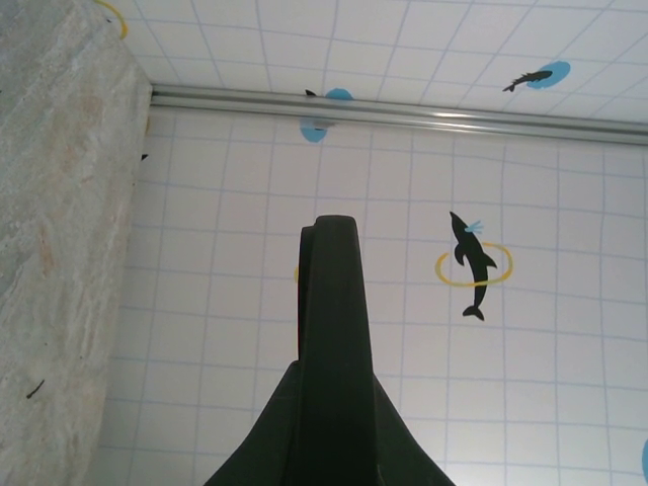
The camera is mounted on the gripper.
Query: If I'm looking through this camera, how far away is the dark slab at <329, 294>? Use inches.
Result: Approximately 3.2 inches.
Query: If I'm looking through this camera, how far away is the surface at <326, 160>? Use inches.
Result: Approximately 27.5 inches.
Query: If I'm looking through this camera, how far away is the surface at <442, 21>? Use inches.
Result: Approximately 19.4 inches.
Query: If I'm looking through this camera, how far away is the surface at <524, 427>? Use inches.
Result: Approximately 25.5 inches.
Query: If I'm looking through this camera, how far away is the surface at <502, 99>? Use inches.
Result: Approximately 25.8 inches.
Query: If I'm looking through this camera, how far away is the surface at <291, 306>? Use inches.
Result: Approximately 25.9 inches.
